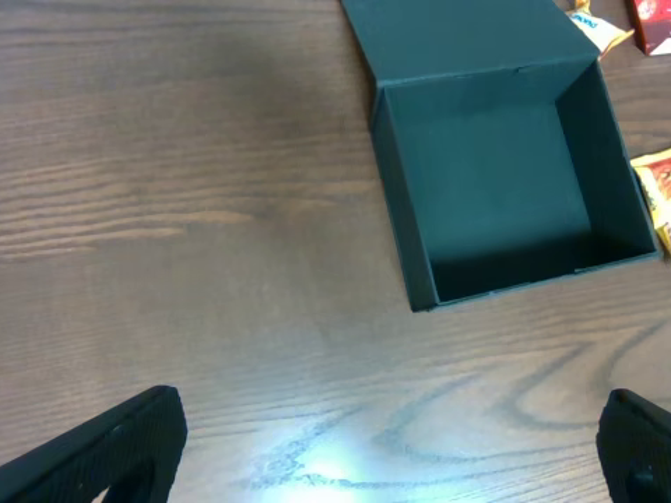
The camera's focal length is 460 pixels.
Prompt: Does the box @ (516, 207) lie on the left-hand or right-hand side of the gripper?
Response: Right, judging by the image.

Prompt: How far forward must the end effector still travel before its fingertips draw level with the box @ (516, 207) in cm?
Response: Still 34.8 cm.

